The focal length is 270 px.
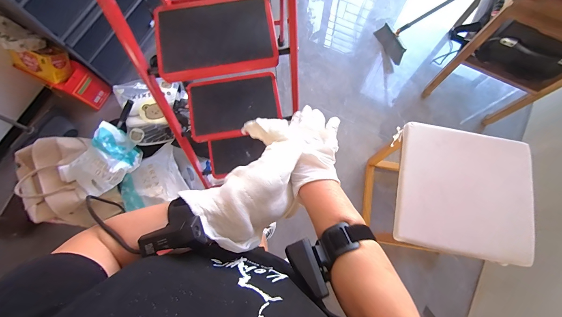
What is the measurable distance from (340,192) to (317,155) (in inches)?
2.42

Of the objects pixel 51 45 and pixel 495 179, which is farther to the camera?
pixel 51 45

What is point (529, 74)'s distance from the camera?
3.457ft

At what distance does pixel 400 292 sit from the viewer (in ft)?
0.923

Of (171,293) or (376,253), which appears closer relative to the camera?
(171,293)

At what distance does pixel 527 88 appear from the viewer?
108.6cm

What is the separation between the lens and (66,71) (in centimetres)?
117.8

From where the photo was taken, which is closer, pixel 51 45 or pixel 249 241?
pixel 249 241

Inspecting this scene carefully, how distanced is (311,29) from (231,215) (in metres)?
2.531

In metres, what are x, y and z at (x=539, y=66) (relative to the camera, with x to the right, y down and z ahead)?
(0.986, -0.350, 1.015)

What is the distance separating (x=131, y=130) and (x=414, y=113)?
1.374 metres

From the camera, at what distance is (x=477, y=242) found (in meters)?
0.749

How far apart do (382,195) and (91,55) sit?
1.450m

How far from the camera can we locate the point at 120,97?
3.877 feet

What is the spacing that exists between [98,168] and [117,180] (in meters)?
0.082

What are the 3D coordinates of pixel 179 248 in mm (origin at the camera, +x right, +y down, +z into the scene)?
(-108, 95, 283)

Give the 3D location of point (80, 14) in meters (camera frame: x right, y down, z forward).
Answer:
(-0.789, -0.565, 1.050)

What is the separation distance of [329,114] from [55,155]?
48.83 inches

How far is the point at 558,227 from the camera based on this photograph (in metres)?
1.031

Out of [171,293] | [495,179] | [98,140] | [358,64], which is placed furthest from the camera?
[358,64]

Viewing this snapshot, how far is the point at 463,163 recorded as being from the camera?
83.0 cm

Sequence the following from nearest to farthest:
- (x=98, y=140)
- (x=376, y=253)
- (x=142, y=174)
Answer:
(x=376, y=253)
(x=98, y=140)
(x=142, y=174)

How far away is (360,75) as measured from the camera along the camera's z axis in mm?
1505
